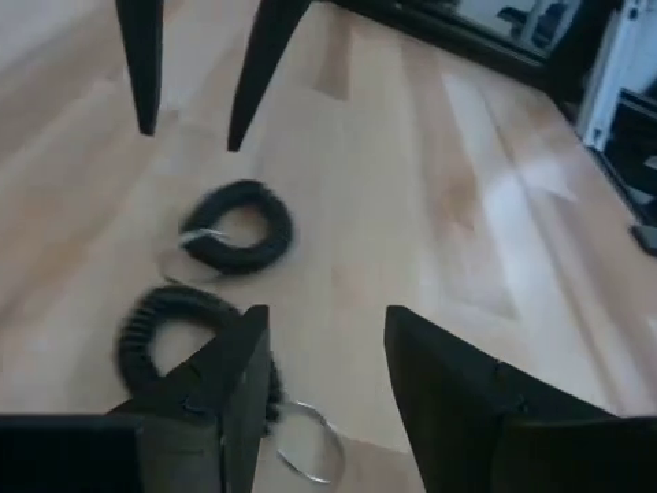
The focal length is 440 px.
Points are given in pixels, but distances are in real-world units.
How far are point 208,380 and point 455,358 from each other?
0.042m

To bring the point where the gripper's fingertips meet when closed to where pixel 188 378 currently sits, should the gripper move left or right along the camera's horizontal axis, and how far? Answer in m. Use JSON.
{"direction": "left", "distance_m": 0.022}

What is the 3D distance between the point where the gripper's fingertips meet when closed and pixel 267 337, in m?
0.024

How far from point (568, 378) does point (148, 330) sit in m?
0.174

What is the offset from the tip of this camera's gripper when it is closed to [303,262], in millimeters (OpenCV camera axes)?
(-11, -14, 75)

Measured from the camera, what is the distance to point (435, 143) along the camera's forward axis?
1.044ft

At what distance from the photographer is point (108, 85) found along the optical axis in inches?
8.62

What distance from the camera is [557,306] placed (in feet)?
0.768

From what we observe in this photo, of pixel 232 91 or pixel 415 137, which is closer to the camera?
pixel 232 91

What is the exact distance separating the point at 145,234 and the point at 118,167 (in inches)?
1.58

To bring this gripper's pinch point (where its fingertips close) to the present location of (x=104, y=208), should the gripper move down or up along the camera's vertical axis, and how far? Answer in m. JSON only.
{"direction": "up", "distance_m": 0.035}

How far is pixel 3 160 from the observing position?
0.521 feet

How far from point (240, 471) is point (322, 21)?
42.6 centimetres

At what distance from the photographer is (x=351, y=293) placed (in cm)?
18.3

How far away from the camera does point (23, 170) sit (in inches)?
6.29

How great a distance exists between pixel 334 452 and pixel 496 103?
392mm

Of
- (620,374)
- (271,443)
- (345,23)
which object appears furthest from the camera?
(345,23)

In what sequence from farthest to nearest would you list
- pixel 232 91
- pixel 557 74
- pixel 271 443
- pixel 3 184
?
pixel 557 74
pixel 232 91
pixel 3 184
pixel 271 443

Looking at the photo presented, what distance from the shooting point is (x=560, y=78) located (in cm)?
51.1

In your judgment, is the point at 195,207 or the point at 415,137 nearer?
the point at 195,207

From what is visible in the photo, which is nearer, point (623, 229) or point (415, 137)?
point (415, 137)

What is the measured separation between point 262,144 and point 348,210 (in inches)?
2.31

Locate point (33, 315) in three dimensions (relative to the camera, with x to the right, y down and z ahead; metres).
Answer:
(-0.088, 0.021, 0.124)

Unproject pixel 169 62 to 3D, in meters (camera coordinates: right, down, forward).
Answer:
(-0.096, -0.110, 0.258)

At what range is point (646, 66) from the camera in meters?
3.011

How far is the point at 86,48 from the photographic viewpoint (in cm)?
23.5

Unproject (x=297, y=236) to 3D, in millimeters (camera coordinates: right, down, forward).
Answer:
(-14, -4, 194)
